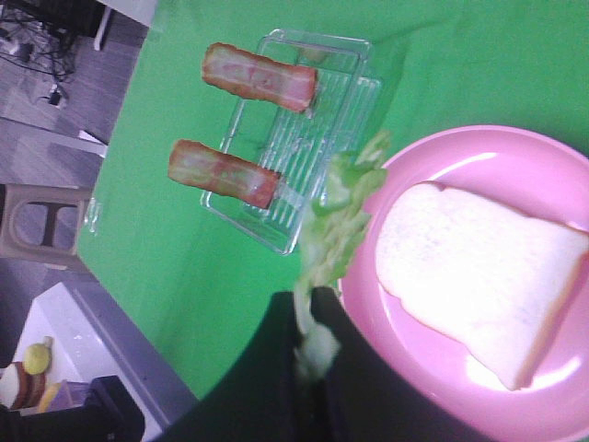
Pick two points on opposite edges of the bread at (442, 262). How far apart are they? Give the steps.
Physical span: about 13.8 cm
Edges: (379, 233), (557, 315)
Span in pixels = sqrt((557 - 379)^2 + (315 - 233)^2) = 196 px
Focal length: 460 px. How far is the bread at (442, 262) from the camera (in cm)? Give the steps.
Distance = focal length * physical span / span in pixels = 460 * 13.8 / 196 = 32.4 cm
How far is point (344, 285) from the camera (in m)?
0.37
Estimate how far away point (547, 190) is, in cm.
31.1
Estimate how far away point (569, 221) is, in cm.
29.9
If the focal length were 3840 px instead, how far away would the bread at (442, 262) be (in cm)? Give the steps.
Distance = focal length * physical span / span in pixels = 3840 * 13.8 / 196 = 270.4 cm
